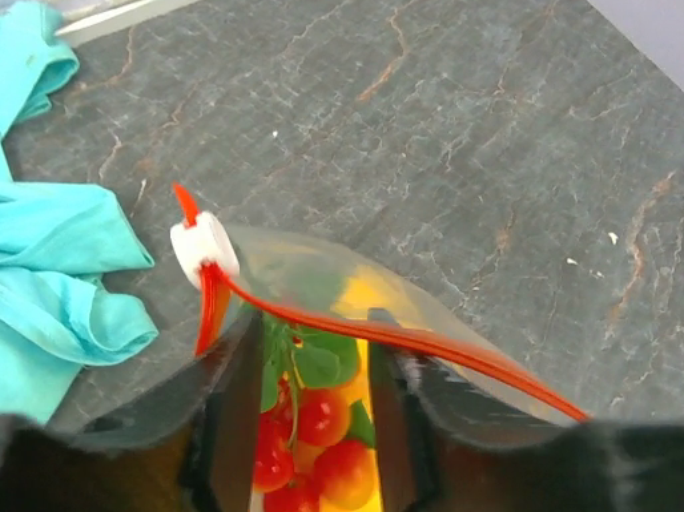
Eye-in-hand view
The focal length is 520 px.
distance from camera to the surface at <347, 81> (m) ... 0.45
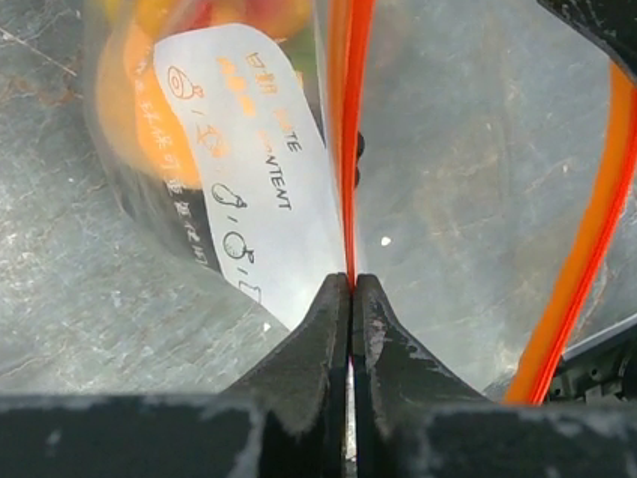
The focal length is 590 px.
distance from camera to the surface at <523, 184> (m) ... 0.43
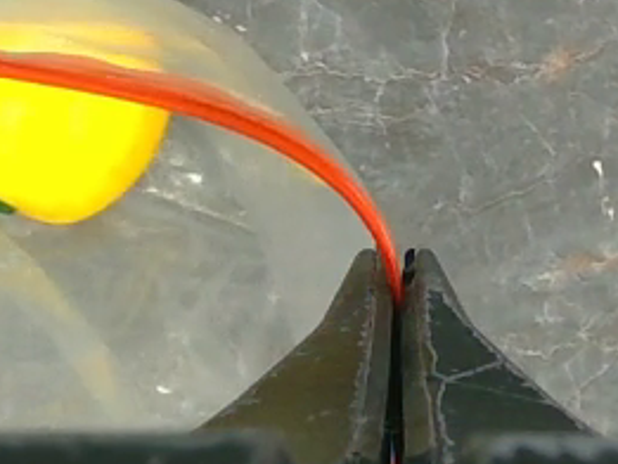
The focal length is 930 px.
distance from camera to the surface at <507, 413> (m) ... 0.08
